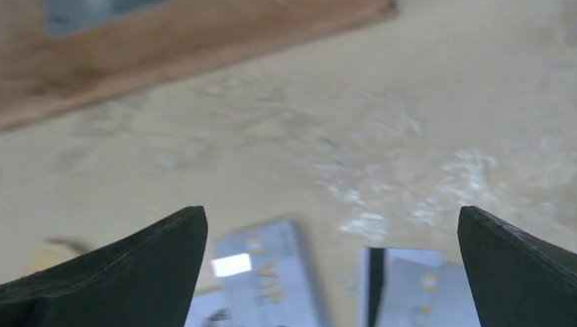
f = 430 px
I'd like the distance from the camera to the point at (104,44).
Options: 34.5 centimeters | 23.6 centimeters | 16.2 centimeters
34.5 centimeters
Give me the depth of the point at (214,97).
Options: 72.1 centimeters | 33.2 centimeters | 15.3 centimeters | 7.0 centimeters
33.2 centimeters
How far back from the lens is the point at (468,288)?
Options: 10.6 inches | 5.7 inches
10.6 inches
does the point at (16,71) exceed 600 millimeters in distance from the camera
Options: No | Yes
No
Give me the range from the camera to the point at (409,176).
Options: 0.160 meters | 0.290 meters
0.290 meters
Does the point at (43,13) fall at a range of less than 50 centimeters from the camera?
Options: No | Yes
Yes
